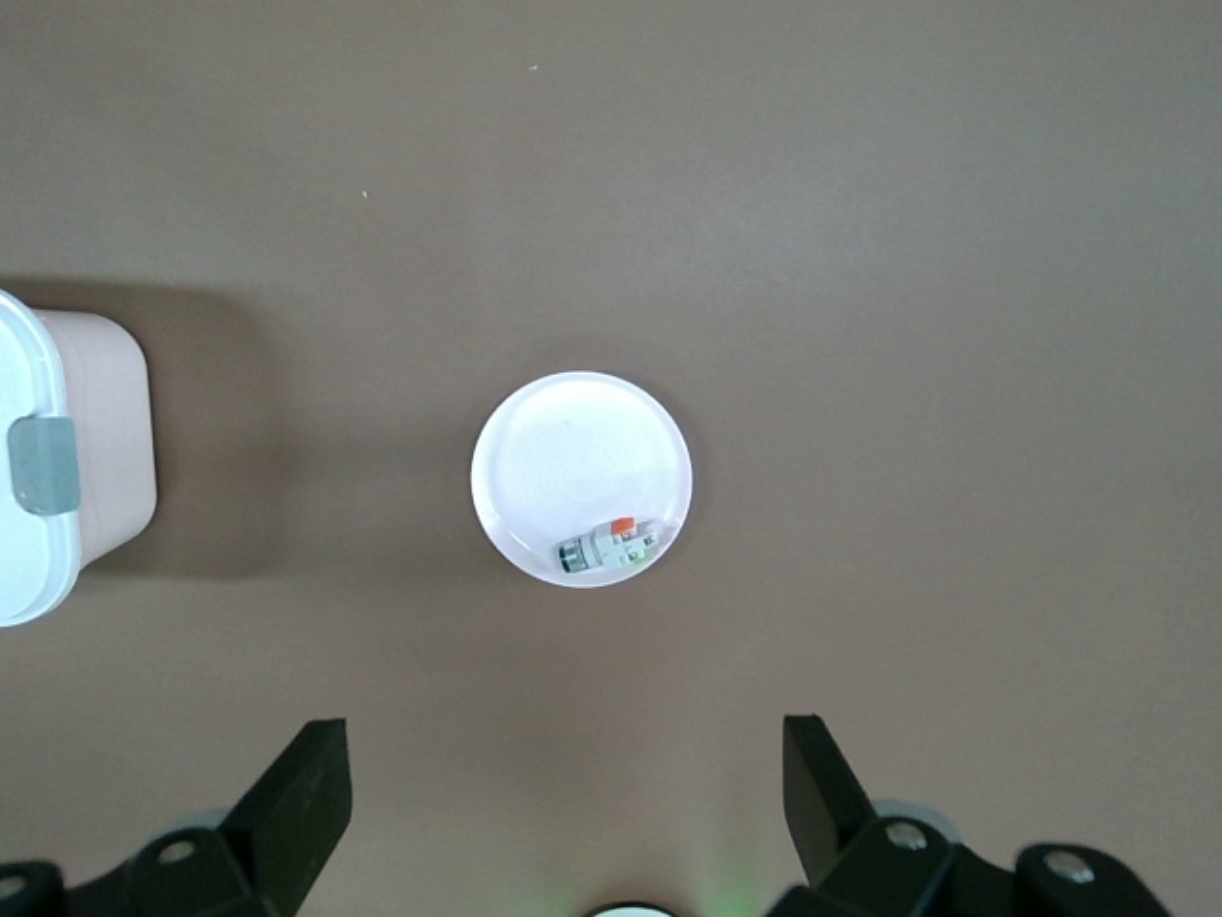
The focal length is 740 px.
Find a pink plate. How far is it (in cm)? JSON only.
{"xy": [571, 459], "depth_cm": 62.9}
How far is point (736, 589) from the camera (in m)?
0.650
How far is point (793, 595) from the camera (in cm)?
64.9
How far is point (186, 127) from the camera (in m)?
0.589
